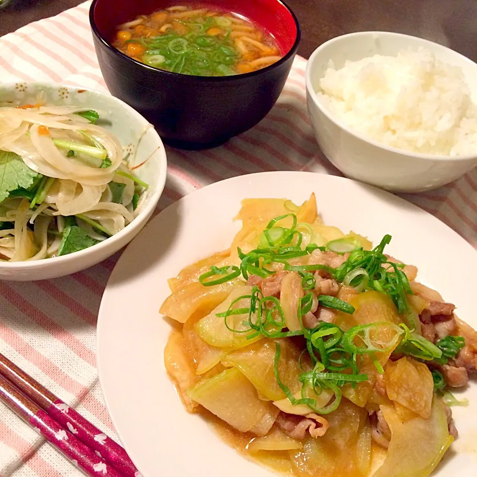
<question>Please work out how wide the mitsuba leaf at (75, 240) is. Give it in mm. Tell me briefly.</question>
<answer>19mm or so.</answer>
